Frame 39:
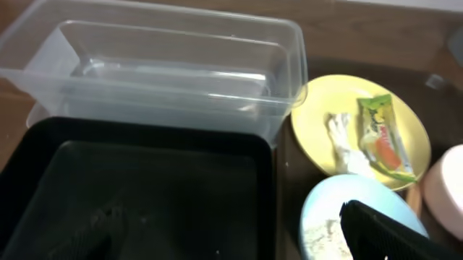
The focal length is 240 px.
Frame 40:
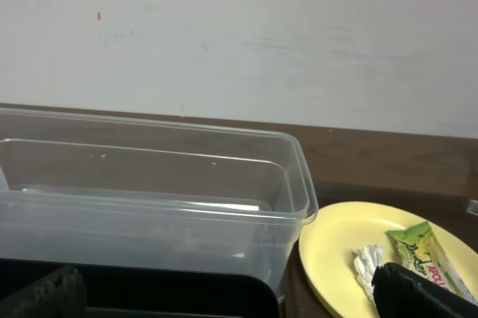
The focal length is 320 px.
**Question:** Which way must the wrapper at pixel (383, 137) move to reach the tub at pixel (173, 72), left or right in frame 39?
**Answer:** left

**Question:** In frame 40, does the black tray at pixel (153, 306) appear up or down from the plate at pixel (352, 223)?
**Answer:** down

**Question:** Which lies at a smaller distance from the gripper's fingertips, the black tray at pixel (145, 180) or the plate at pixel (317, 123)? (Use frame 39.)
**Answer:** black tray

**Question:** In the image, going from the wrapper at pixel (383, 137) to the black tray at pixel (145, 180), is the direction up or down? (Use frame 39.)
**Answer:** down

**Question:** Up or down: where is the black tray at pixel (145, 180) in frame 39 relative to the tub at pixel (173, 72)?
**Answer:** down

